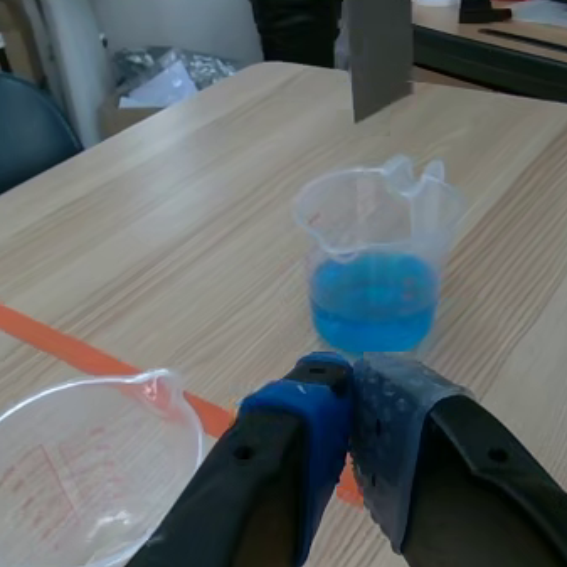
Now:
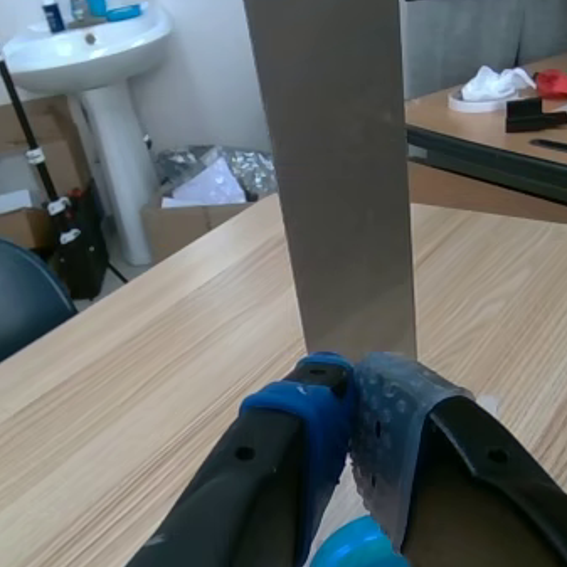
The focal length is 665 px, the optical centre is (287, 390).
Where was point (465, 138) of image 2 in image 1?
[426, 26]
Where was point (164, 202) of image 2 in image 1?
[121, 102]
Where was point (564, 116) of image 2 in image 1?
[508, 13]
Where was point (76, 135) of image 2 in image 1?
[29, 27]
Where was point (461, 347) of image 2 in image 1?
[416, 173]
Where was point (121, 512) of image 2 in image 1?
[153, 272]
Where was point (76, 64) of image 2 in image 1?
out of view
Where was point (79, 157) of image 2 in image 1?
[32, 51]
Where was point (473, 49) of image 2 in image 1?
out of view
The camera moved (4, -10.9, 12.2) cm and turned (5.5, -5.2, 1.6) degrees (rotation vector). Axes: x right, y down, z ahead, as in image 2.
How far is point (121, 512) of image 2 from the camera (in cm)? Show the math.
Match in image 1: (153, 272)
Lens distortion: small
Corrected for the turn = (153, 272) rotated by (-5.5, 5.2, -1.6) degrees = (214, 341)
Shift in y = 341 - 512 = -171 px
Pixels from centre = 341 - 390 = -49 px
Depth = (focal length · move down - pixels from centre · move ahead) / shift = (665 · (-10.9) - (-49) · 12.2) / (-171) = (-7248.5 - (-597.8)) / (-171) = -6650.7 / (-171) = 38.9 cm
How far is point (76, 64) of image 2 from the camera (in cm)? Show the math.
Match in image 1: out of view, so can't triangulate
Depth ≈ 208.8 cm
